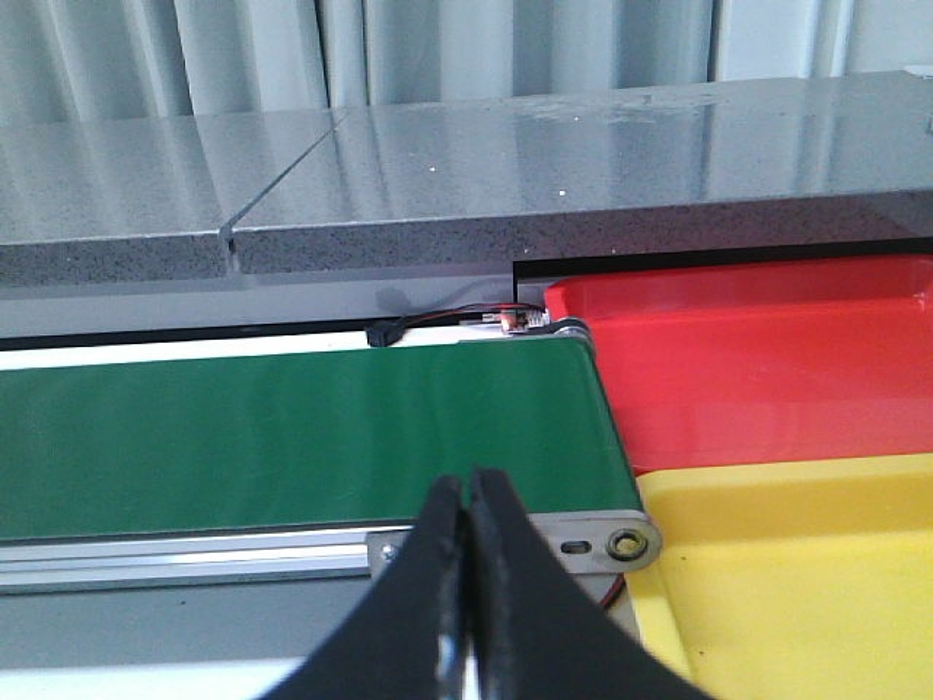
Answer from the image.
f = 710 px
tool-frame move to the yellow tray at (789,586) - 142 mm right, 145 mm down, 157 mm forward
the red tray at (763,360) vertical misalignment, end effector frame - 122 mm down
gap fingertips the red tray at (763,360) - 434 mm
